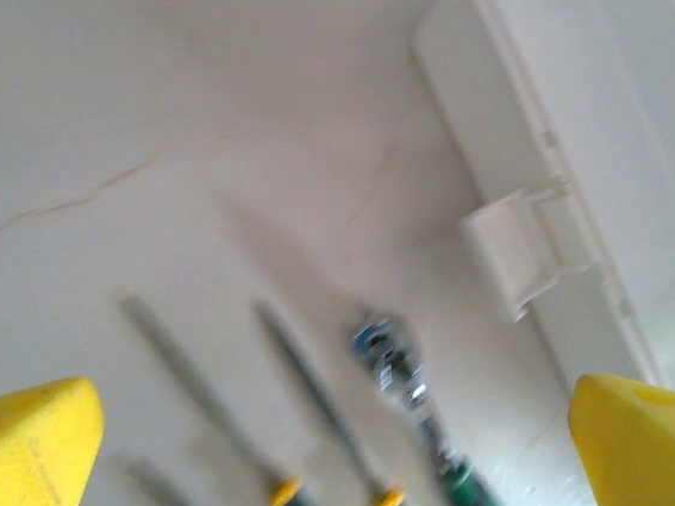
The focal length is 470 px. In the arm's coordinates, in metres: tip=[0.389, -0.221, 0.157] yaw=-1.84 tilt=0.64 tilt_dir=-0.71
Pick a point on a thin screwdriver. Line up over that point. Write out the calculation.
Thin screwdriver: pixel (285, 494)
Spot straight below the gripper: (249, 334)
Error right in the image: about 0.016 m
Error up in the image: about -0.072 m
Image right, in the arm's axes = (cos(yaw), sin(yaw)) = (cos(-1.84), sin(-1.84)) = (-0.266, -0.964)
Image up, in the arm's axes = (-sin(yaw), cos(yaw)) = (0.964, -0.266)
Move = error right * image right + error up * image up = 0.016 * (-0.266, -0.964) + (-0.072) * (0.964, -0.266) = (-0.074, 0.004) m
New position = tip + move = (0.389, -0.221) + (-0.074, 0.004) = (0.315, -0.217) m
Length of the move = sqrt((-0.074)^2 + 0.004^2) = 0.074 m
Lined up before moving (within 0.02 m)? 0.074 >= 0.02, so no
